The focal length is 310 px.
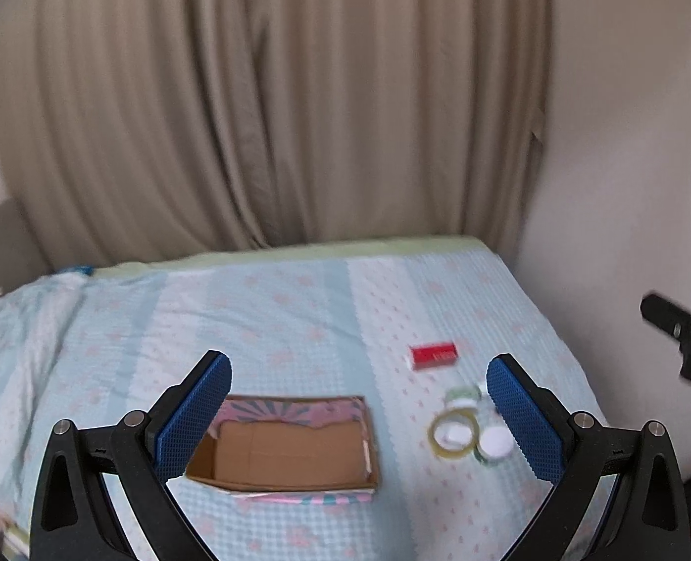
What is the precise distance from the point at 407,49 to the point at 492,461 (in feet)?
3.275

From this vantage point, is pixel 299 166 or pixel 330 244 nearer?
pixel 299 166

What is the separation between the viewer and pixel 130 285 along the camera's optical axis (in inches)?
33.66

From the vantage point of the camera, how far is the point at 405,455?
49.4cm

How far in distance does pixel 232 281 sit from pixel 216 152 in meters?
0.393

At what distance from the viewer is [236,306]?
797 mm

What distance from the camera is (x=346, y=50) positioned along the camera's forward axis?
65.3 centimetres

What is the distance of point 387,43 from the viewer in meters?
0.644

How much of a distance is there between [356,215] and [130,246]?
85.0 centimetres

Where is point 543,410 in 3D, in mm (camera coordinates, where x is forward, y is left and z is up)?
(70, -58, -39)

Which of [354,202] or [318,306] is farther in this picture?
[354,202]

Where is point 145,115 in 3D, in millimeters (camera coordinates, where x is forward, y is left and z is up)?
(670, 611, 487)

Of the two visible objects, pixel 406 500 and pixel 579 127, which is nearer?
pixel 406 500

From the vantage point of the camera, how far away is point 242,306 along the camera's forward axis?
796mm

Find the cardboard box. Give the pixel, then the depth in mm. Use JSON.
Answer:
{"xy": [291, 453], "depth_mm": 501}

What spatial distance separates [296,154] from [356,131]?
197mm

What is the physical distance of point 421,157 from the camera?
87.2 cm

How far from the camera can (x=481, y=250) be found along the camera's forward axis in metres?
0.982
